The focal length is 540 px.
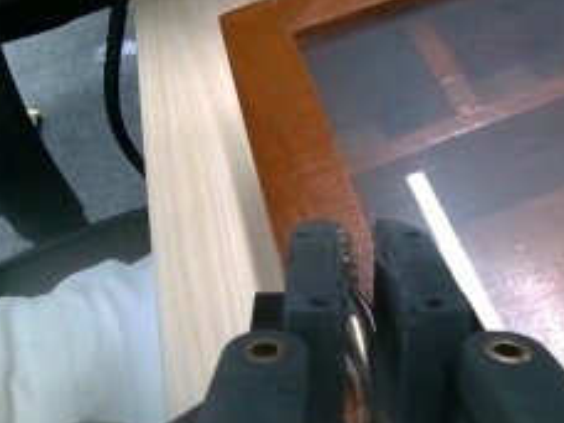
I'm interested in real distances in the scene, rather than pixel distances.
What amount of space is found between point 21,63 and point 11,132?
4.879 ft

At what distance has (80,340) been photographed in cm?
29.5

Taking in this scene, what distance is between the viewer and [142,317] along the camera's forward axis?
0.292 metres

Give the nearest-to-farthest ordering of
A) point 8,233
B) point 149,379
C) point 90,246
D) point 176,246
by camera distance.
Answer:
point 176,246, point 149,379, point 90,246, point 8,233

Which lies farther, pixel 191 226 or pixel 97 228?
pixel 97 228

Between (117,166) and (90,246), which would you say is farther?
(117,166)

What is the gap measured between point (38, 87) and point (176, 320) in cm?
159.0

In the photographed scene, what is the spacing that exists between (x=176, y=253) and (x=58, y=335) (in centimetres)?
11.2

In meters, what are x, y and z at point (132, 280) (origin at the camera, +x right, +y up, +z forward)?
(-0.088, -0.041, 0.321)

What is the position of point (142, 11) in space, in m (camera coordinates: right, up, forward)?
(-0.090, 0.129, 0.356)

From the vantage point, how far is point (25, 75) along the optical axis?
5.458 ft

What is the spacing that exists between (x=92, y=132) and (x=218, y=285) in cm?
130.9

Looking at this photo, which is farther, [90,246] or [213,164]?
[90,246]

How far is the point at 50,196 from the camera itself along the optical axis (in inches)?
18.72

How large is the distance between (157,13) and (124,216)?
7.00 inches

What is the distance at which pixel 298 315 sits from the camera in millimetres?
82

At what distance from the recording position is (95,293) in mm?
317

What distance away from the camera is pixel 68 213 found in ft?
1.629

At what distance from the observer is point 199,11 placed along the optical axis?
33.5 centimetres

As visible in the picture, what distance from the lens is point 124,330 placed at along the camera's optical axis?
0.953 feet

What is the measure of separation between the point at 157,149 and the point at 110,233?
0.201 metres

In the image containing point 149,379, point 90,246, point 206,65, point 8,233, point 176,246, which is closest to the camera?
point 176,246

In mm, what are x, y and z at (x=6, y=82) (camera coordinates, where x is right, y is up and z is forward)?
(-193, 90, 388)
